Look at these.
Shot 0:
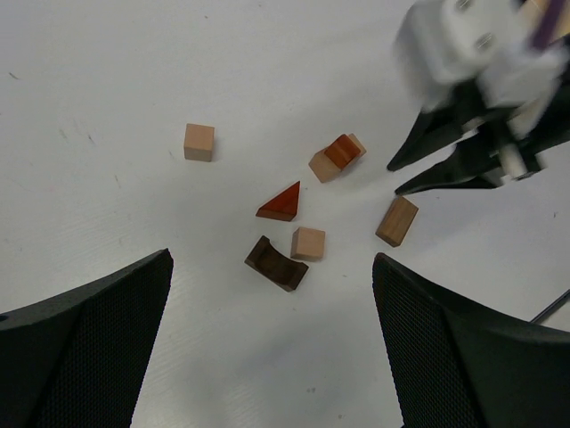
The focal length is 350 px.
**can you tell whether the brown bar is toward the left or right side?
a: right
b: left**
a

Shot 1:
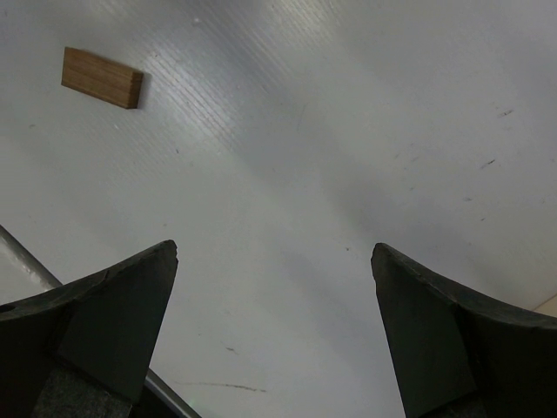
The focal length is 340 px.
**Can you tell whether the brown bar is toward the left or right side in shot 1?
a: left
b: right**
a

